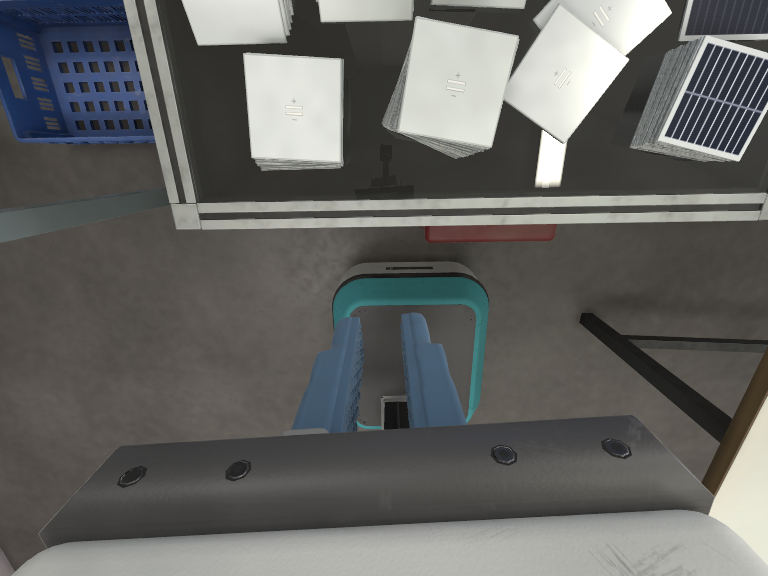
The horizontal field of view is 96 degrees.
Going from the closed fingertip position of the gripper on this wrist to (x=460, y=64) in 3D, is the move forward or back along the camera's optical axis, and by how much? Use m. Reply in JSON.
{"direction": "forward", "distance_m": 0.108}

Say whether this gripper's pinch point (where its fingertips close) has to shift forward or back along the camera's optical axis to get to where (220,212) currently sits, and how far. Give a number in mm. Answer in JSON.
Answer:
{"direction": "forward", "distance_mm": 201}

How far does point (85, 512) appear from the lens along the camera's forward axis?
6.1 cm

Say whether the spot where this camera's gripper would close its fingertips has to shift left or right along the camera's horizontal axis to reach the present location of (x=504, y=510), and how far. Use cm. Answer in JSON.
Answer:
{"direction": "right", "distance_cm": 2.0}

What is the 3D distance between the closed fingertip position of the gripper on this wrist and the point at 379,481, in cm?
10.1

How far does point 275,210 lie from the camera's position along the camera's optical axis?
362 mm

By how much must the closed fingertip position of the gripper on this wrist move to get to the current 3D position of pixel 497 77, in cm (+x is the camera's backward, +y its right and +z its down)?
(-11.1, 9.0, -18.7)

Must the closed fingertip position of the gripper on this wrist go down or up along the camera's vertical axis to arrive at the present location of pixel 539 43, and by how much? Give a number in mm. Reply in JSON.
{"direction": "up", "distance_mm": 235}

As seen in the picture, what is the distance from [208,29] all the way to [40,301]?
142.1 cm

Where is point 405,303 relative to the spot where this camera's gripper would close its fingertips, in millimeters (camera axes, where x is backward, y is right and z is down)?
(-759, 58, 20)

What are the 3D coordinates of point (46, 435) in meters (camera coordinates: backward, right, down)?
(-1.429, -1.386, 0.606)

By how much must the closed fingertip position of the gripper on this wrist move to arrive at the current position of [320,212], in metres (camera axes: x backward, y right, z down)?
(-0.204, -0.066, -0.101)

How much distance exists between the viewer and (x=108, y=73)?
963 mm

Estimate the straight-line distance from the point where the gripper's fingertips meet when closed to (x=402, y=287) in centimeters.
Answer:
78.7

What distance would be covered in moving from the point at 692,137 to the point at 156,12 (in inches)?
18.92

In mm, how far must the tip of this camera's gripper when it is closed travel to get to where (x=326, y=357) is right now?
42

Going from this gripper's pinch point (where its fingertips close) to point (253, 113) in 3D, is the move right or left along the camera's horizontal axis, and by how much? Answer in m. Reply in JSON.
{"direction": "left", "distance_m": 0.111}

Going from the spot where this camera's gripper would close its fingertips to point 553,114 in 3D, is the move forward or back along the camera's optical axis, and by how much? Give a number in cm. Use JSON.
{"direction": "forward", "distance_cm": 16.5}

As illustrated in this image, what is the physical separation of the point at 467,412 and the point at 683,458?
44.68 inches

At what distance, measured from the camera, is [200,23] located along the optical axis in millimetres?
298
